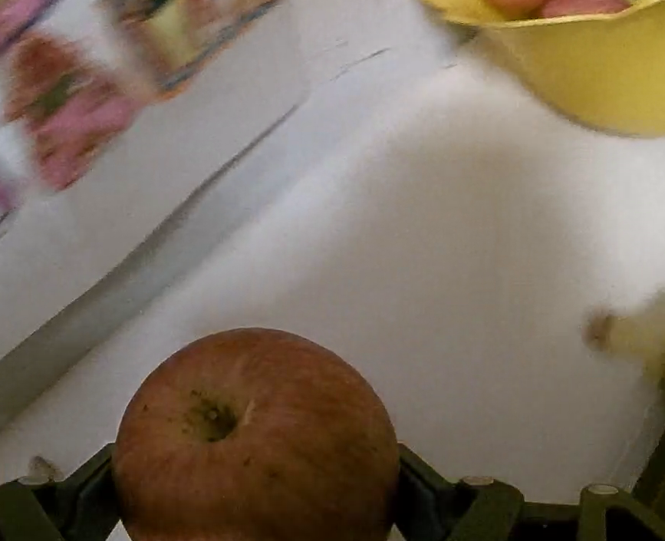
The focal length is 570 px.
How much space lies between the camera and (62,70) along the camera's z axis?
172 mm

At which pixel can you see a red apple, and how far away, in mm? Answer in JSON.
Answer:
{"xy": [256, 474], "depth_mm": 99}

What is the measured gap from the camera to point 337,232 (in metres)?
0.257

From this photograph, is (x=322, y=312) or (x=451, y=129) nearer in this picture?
(x=322, y=312)

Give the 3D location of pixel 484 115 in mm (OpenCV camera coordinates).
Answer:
(79, -80, 282)

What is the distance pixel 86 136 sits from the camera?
0.191 m

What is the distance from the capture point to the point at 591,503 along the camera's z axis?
80mm

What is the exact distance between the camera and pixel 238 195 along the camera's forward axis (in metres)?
0.268

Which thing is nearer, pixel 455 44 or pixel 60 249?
pixel 60 249

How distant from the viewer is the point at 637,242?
8.85 inches

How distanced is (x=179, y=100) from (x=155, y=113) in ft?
0.039

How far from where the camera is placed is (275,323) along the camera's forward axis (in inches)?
9.28

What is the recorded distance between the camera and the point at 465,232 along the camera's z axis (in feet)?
0.802

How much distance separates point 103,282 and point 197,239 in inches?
1.90

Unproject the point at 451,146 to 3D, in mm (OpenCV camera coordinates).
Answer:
(59, -61, 274)

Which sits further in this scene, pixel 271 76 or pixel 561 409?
pixel 271 76

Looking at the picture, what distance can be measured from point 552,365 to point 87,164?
0.188 m

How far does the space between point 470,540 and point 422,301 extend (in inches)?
6.29
